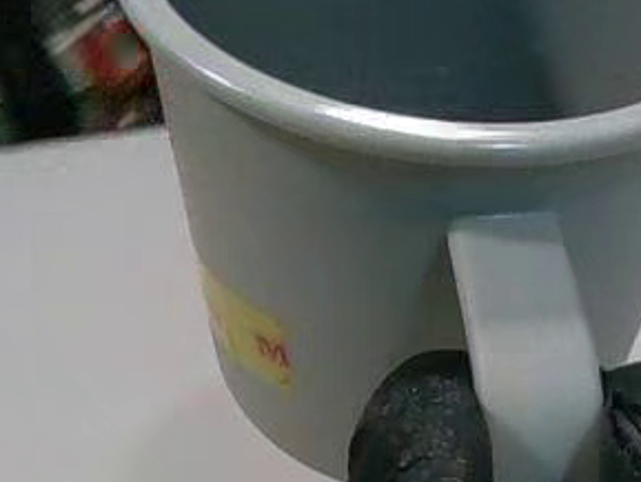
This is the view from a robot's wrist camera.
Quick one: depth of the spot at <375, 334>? It's roughly 10.9 cm from the lens.
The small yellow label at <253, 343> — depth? The small yellow label at <253, 343> sits about 12.7 cm away.
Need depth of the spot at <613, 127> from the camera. Estimated at 8.6 cm.
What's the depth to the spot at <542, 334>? The spot at <542, 334> sits about 8.2 cm away.
